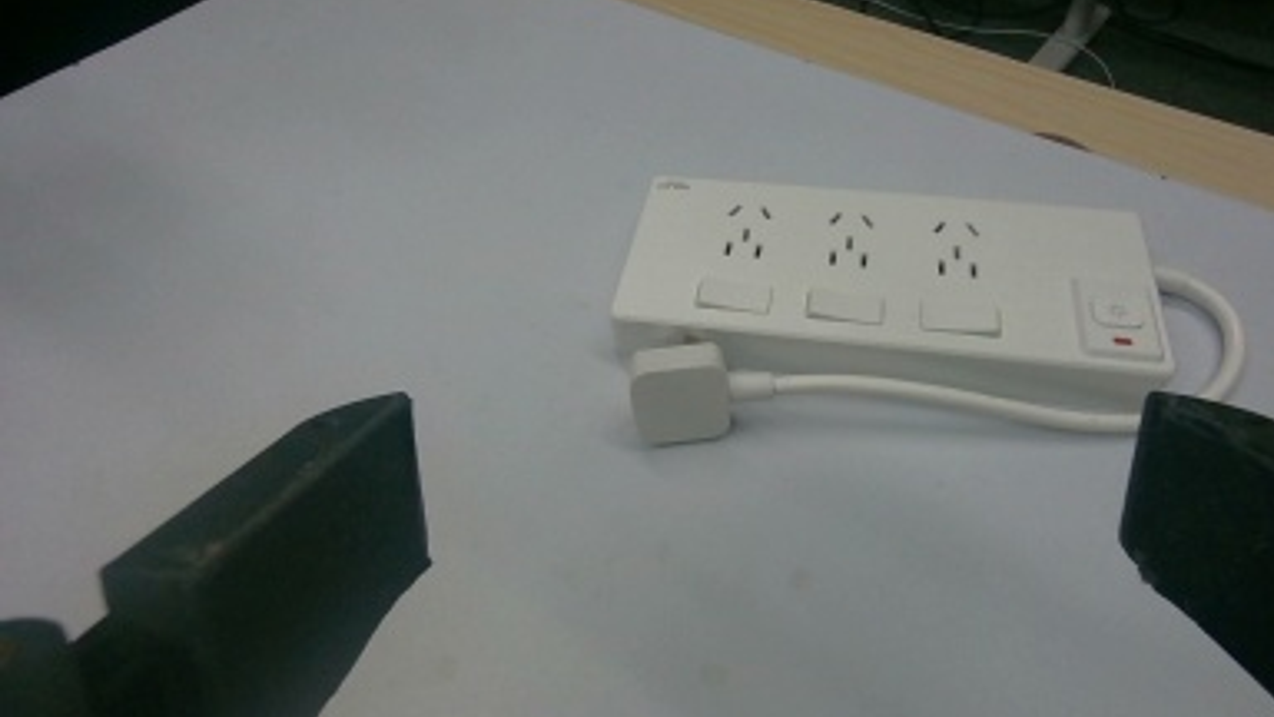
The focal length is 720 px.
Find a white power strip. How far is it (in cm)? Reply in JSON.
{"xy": [973, 297], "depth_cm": 28.1}
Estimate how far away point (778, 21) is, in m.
0.488
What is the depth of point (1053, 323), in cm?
27.0
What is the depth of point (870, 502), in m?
0.261
